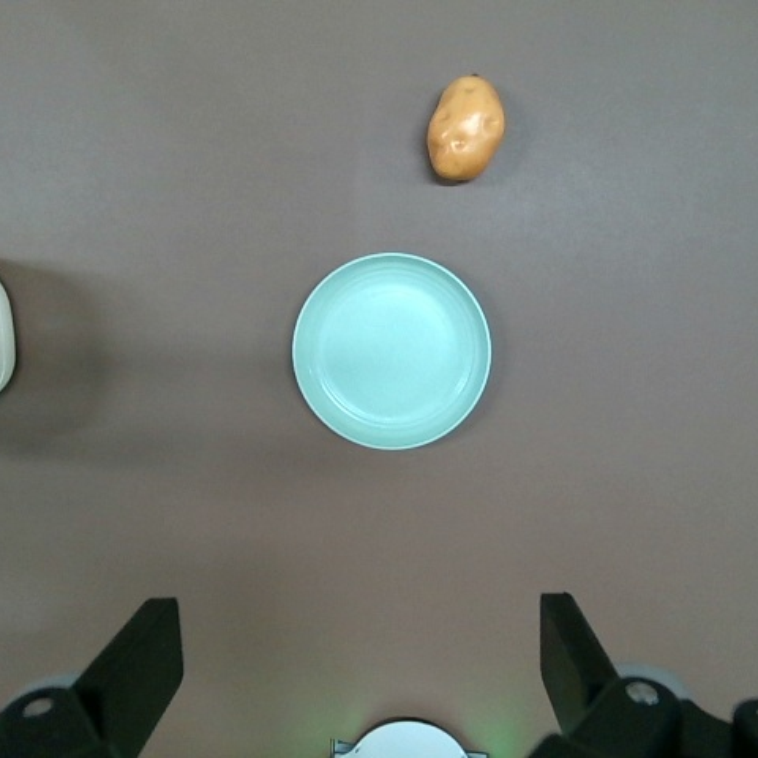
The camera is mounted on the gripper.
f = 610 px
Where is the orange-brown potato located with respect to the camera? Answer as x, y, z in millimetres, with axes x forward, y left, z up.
538, -55, 226

